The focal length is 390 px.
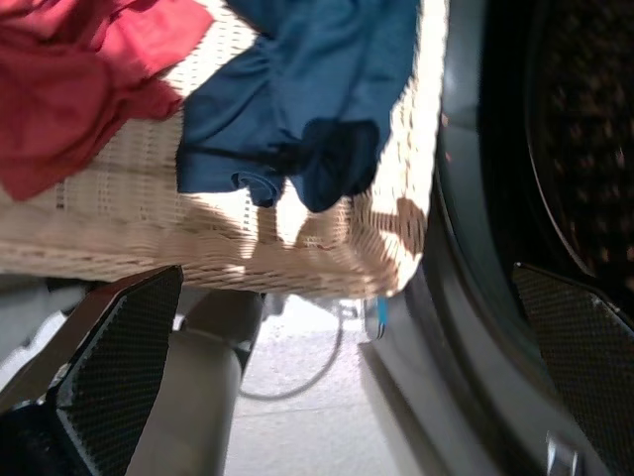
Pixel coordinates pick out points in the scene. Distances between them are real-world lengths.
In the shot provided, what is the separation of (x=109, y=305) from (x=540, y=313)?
9.7cm

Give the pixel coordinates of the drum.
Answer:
[584,130]

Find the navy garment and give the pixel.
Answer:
(308, 89)

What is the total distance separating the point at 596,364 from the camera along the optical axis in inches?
2.99

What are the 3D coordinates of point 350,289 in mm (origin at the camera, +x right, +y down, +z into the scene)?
(25, 36, 270)

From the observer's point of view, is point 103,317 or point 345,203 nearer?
point 103,317

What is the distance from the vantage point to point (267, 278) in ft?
0.868

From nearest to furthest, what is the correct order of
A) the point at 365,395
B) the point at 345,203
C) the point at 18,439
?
1. the point at 18,439
2. the point at 345,203
3. the point at 365,395

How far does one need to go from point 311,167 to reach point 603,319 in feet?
0.747

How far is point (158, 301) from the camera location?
0.092 metres

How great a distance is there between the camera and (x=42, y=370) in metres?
0.060

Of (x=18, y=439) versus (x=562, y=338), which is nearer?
(x=18, y=439)

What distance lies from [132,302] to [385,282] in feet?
0.695

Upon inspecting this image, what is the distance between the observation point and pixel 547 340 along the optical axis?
9.2 centimetres

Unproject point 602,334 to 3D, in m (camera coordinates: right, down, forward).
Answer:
(0.055, 0.019, 0.073)

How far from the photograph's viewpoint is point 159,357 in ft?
0.299

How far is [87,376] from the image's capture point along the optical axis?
0.210 ft

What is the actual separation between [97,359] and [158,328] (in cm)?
2.5

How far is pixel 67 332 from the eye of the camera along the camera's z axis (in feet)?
0.226
